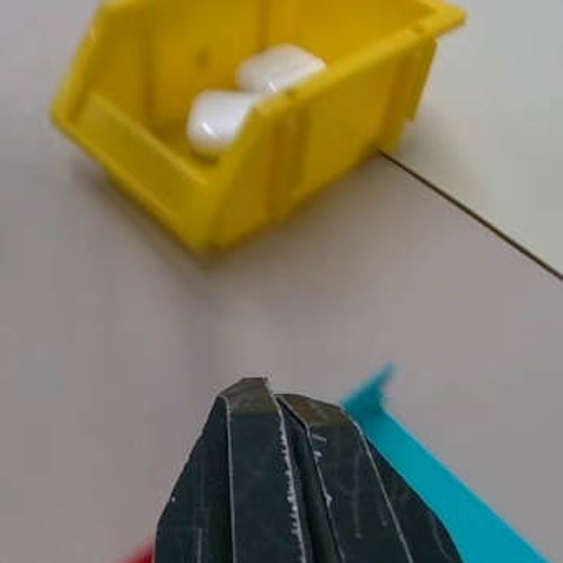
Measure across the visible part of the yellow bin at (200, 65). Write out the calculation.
Real span ≈ 15.0 cm
Opposite edges: (97, 13), (373, 153)
Span in pixels = √((373 - 97)² + (153 - 13)²) = 309 px
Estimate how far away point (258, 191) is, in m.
0.279
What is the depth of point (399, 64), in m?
0.296
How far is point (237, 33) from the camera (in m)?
0.341
